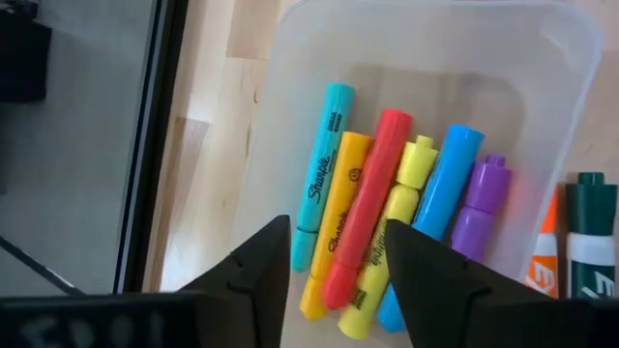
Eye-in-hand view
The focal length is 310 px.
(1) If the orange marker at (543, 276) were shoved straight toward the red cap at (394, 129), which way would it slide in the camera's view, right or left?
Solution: Left
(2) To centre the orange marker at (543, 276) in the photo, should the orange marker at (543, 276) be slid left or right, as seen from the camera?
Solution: Left
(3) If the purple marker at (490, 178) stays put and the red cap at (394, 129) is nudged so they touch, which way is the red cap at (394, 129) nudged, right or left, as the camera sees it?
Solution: Right
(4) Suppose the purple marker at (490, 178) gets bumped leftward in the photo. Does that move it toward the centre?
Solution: Yes
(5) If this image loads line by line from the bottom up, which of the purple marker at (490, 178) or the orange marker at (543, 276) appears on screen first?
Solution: The orange marker
